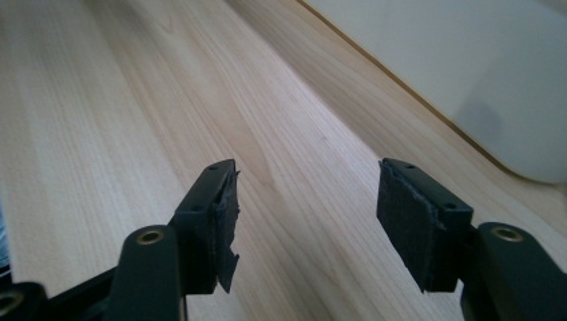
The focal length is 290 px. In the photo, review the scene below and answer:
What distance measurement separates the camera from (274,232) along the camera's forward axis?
13.5 centimetres

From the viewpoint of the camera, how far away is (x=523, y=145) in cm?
12.5

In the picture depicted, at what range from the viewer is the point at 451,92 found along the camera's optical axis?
14.2 centimetres

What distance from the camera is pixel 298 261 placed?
128 millimetres

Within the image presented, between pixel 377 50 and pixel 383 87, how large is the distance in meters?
0.022

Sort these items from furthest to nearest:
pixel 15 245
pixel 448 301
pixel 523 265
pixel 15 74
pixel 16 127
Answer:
pixel 15 74 → pixel 16 127 → pixel 15 245 → pixel 448 301 → pixel 523 265

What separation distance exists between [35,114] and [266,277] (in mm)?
174

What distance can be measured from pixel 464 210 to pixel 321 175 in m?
0.085

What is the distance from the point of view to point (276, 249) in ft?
0.430

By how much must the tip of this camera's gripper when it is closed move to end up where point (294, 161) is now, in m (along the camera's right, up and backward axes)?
(-0.003, 0.006, -0.040)

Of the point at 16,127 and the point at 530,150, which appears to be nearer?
the point at 530,150

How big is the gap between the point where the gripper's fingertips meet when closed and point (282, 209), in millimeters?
33

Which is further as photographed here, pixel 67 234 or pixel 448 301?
pixel 67 234

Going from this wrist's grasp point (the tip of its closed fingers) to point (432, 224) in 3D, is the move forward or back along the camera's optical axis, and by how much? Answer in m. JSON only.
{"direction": "back", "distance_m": 0.046}

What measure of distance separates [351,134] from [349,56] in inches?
2.33

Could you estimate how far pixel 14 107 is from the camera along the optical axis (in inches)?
7.15

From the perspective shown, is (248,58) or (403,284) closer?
(403,284)

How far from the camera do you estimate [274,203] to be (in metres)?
0.141

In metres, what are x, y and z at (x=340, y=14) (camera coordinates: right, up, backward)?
(0.036, 0.091, -0.180)

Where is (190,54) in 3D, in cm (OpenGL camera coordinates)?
(-6.2, 7.2, -19.5)

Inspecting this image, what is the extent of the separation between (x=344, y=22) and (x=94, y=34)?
0.180 metres

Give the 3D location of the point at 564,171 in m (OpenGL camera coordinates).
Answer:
(0.118, -0.005, -0.121)

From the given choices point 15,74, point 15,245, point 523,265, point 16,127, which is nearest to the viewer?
point 523,265

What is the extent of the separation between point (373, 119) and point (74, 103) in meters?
0.182

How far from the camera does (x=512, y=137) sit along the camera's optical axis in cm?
12.7

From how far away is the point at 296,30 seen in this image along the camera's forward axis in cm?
20.1

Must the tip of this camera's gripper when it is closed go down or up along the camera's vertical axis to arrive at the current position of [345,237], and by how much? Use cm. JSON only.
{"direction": "down", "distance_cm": 2.9}
